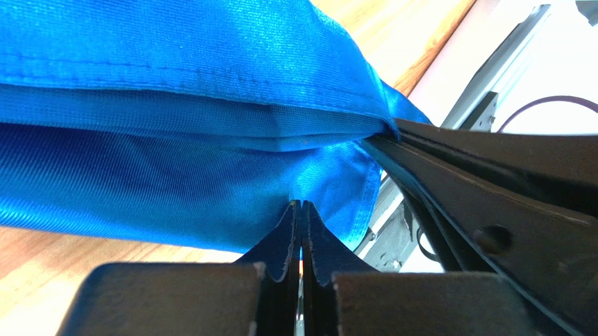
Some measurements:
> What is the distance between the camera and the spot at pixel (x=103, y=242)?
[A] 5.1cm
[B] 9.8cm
B
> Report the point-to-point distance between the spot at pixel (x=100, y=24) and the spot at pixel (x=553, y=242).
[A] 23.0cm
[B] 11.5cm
B
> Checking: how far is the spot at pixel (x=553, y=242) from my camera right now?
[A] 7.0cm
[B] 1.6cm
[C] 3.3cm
A
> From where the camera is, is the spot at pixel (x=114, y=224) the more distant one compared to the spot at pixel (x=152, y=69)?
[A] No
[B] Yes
B
